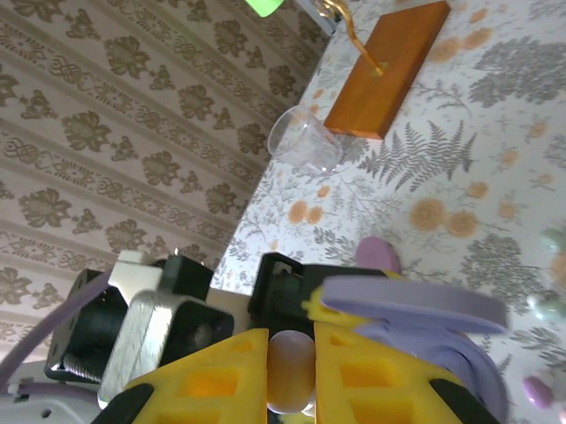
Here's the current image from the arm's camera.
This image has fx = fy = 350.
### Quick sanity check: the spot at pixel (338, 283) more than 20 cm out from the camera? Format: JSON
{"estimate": false}

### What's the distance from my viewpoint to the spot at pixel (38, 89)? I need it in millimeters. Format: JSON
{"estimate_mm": 516}

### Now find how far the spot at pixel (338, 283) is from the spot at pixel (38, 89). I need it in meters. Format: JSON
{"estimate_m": 0.598}

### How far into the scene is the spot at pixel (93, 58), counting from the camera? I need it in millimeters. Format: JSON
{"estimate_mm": 545}

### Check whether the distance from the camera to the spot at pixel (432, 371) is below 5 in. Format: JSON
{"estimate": true}

